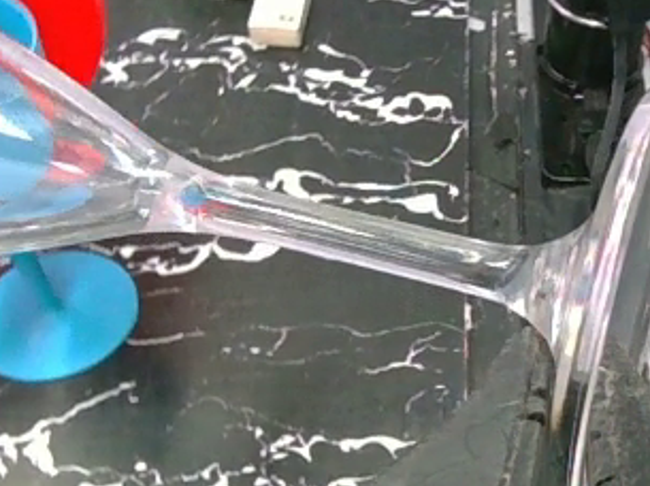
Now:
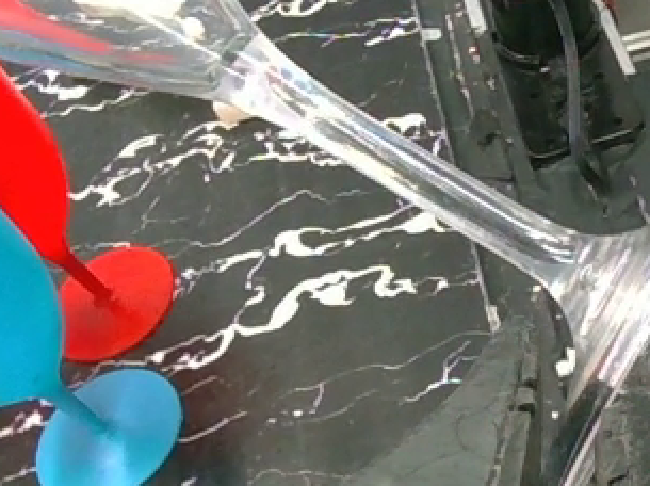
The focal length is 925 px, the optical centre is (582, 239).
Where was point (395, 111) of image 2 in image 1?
[424, 88]
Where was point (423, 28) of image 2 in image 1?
[470, 17]
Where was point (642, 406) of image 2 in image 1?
on the gripper
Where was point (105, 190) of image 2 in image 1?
[114, 68]
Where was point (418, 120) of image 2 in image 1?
[445, 103]
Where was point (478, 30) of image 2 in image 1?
[523, 37]
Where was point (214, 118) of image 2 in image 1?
[243, 33]
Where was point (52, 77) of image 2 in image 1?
out of view
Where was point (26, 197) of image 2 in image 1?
[63, 59]
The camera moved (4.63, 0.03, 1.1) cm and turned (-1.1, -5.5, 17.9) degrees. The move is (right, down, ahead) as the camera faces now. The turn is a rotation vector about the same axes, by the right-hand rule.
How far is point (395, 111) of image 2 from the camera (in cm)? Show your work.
Same point in image 1: (424, 88)
Lens distortion: small
With the camera's turn undone = (424, 88) rotated by (1.1, 5.5, -17.9) degrees = (472, 114)
Parallax in x = 472 - 395 = 77 px
Pixels from centre = 472 - 582 = -110 px
Depth = (focal length * move right - pixels from centre * move ahead) / parallax = (925 * 4.63 - (-110) * 1.1) / 77 = (4282.75 - (-121)) / 77 = 4403.75 / 77 = 57.2 cm
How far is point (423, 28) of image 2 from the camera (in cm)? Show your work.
Same point in image 1: (470, 17)
Lens distortion: small
With the camera's turn undone = (470, 17) rotated by (1.1, 5.5, -17.9) degrees = (493, 32)
Parallax in x = 493 - 423 = 70 px
Pixels from centre = 493 - 582 = -89 px
Depth = (focal length * move right - pixels from centre * move ahead) / parallax = (925 * 4.63 - (-89) * 1.1) / 70 = (4282.75 - (-97.9)) / 70 = 4380.65 / 70 = 62.6 cm
